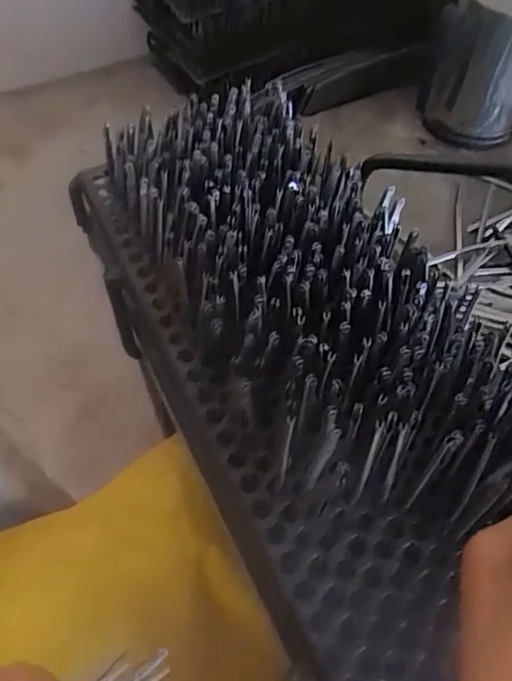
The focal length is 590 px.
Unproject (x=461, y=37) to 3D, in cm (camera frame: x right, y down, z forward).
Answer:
(14.4, -21.2, 41.0)

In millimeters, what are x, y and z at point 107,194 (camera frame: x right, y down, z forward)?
(-87, -85, 349)

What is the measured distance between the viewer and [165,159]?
31.1cm

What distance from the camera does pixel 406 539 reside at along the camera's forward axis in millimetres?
228

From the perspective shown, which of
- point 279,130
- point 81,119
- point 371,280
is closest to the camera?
point 371,280

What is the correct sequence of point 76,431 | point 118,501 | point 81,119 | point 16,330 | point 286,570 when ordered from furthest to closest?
point 81,119, point 16,330, point 76,431, point 118,501, point 286,570

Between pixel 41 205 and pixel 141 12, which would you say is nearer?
pixel 41 205

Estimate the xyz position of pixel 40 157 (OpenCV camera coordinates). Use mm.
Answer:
(-413, -351, 1152)

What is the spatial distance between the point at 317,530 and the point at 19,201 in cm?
104.3

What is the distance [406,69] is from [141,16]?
3.063 ft

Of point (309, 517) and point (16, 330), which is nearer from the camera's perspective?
point (309, 517)

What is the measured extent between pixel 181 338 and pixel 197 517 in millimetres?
127

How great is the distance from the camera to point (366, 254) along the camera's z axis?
0.266 m

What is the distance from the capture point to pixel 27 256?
1.092 meters

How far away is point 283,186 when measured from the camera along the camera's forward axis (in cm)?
29.5

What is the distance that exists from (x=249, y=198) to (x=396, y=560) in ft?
0.587

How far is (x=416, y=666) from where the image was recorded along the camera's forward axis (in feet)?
0.654

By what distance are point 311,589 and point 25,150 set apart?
3.863 ft

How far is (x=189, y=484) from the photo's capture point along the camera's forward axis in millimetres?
369

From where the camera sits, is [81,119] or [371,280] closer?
[371,280]

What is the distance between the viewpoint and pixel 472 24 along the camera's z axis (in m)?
0.404

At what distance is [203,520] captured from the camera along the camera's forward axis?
13.73 inches

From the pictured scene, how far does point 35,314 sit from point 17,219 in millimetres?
184
